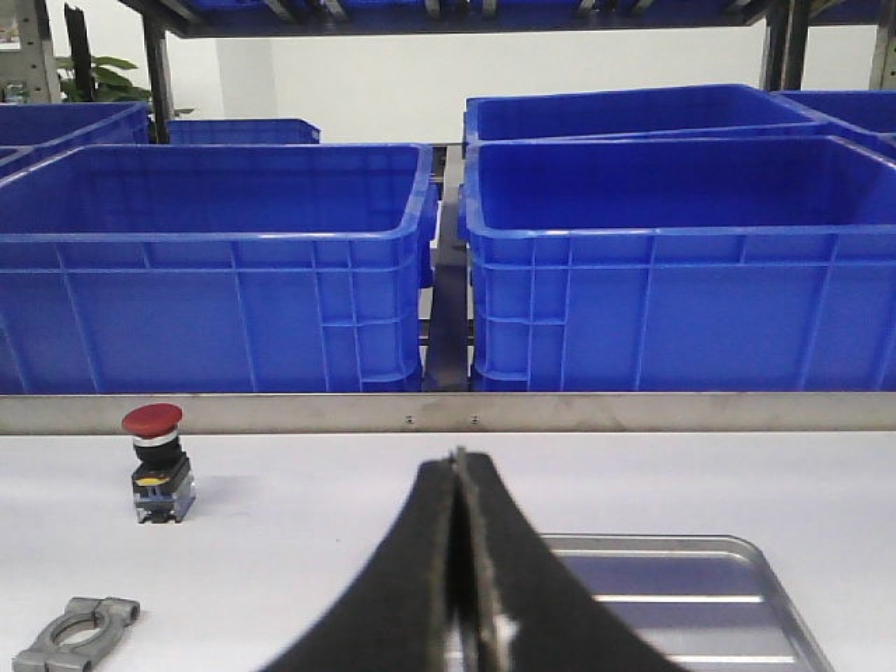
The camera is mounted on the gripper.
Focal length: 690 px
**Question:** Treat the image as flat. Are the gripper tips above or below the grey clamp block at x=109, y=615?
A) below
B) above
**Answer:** B)

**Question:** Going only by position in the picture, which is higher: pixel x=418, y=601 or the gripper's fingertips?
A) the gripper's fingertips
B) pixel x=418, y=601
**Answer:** A)

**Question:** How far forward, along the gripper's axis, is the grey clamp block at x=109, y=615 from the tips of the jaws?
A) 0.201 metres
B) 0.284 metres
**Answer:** A)

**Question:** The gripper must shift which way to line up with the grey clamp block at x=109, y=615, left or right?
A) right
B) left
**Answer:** B)

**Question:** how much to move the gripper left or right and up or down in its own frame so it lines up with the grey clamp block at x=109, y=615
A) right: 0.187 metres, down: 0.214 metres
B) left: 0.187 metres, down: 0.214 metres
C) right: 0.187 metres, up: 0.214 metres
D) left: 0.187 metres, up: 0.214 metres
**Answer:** B)

